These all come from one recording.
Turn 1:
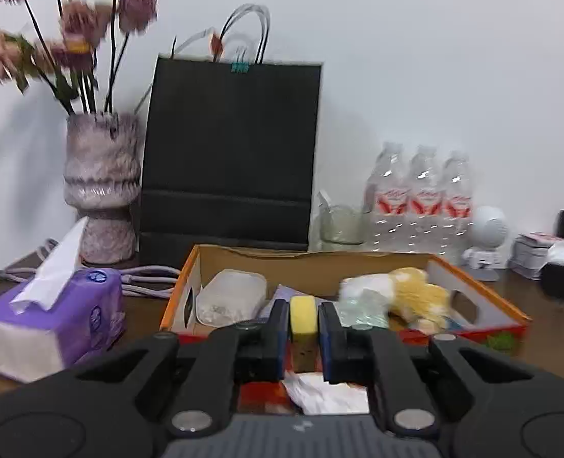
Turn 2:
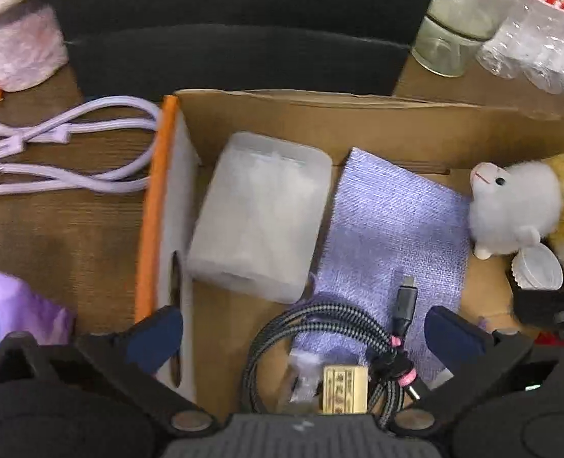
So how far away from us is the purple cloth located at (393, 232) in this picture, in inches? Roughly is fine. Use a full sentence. Seen from the camera, the purple cloth located at (393, 232) lies at a depth of 9 inches.
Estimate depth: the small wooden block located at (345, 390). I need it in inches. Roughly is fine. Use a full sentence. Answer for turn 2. The camera is separated from the small wooden block located at (345, 390) by 7 inches.
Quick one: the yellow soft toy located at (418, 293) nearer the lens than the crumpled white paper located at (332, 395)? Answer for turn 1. no
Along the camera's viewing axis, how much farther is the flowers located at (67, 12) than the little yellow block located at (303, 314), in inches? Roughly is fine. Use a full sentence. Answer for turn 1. The range offset of the flowers located at (67, 12) beyond the little yellow block located at (303, 314) is 10 inches.
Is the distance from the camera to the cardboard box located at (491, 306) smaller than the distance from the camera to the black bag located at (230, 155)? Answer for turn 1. yes
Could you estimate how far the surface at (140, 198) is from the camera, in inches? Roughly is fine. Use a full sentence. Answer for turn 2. From where the picture was taken, the surface at (140, 198) is about 10 inches away.
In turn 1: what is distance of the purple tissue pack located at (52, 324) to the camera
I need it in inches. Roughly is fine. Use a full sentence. From the lens, the purple tissue pack located at (52, 324) is about 10 inches away.
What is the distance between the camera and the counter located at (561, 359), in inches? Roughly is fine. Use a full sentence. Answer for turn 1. The camera depth at the counter located at (561, 359) is 14 inches.
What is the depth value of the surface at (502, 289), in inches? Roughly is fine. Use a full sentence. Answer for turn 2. Measured from the camera, the surface at (502, 289) is 9 inches away.
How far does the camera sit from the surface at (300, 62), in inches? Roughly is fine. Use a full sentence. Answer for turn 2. The surface at (300, 62) sits 10 inches from the camera.
